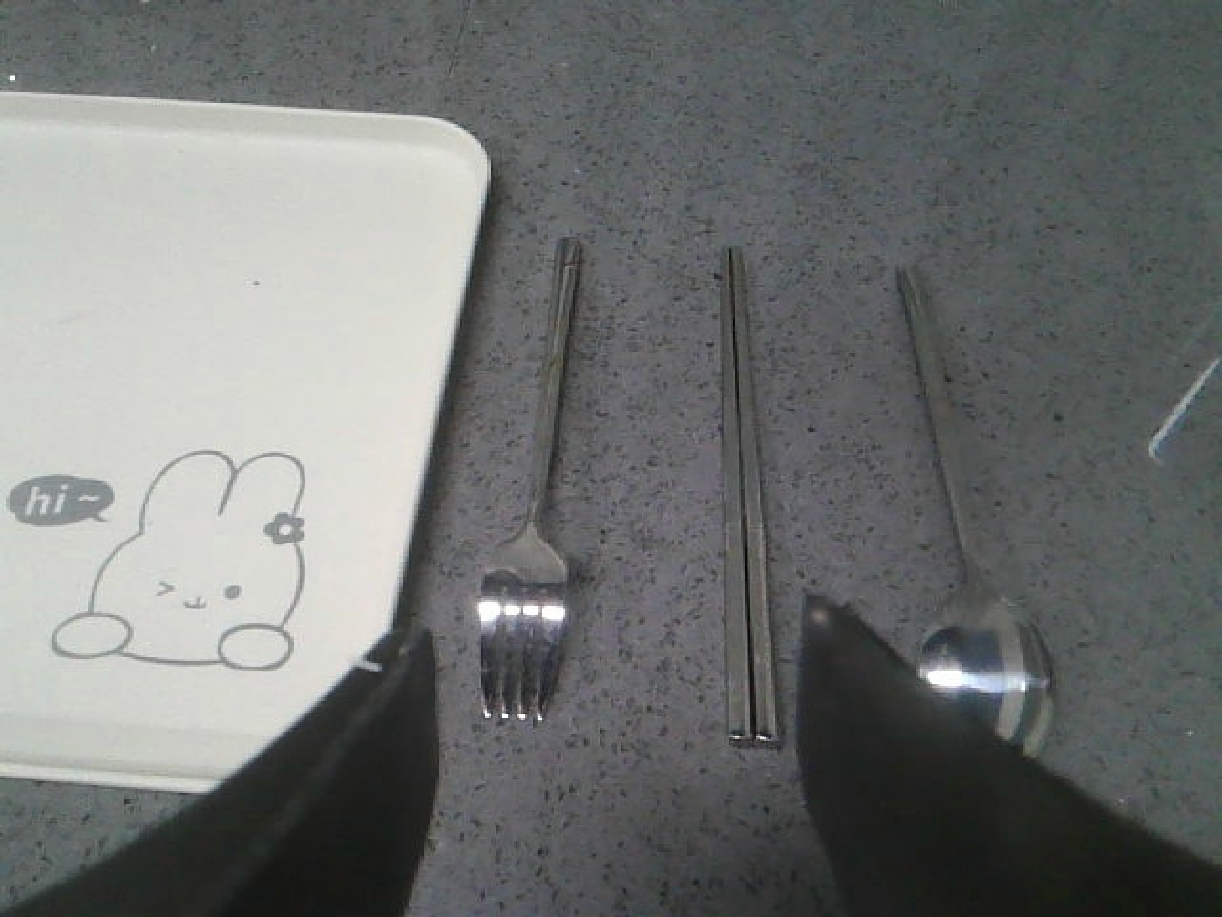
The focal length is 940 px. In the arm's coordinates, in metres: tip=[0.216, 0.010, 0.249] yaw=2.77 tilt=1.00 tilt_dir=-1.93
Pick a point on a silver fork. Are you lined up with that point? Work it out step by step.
Silver fork: at (524, 616)
Spot straight below the gripper: (649, 914)
Gap right in the image: about -0.033 m
Gap up in the image: about 0.076 m
Image right, in the arm's axes = (cos(yaw), sin(yaw)) = (cos(2.77), sin(2.77)) = (-0.932, 0.363)
Image up, in the arm's axes = (-sin(yaw), cos(yaw)) = (-0.363, -0.932)
Move = gap right * image right + gap up * image up = -0.033 * (-0.932, 0.363) + 0.076 * (-0.363, -0.932) = (0.003, -0.083) m
New position = tip + move = (0.216, 0.010) + (0.003, -0.083) = (0.219, -0.073) m
Distance to move = sqrt(0.003^2 + (-0.083)^2) = 0.083 m
Lined up (within 0.02 m)? 0.083 >= 0.02, so no
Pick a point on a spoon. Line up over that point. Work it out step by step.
Spoon: at (986, 658)
Spot straight below the gripper: (649, 914)
Gap right in the image: about 0.098 m
Gap up in the image: about 0.064 m
Image right, in the arm's axes = (cos(yaw), sin(yaw)) = (cos(2.77), sin(2.77)) = (-0.932, 0.363)
Image up, in the arm's axes = (-sin(yaw), cos(yaw)) = (-0.363, -0.932)
Move = gap right * image right + gap up * image up = 0.098 * (-0.932, 0.363) + 0.064 * (-0.363, -0.932) = (-0.115, -0.024) m
New position = tip + move = (0.216, 0.010) + (-0.115, -0.024) = (0.101, -0.014) m
Distance to move = sqrt((-0.115)^2 + (-0.024)^2) = 0.117 m
Lined up already (within 0.02 m)? 0.117 >= 0.02, so no
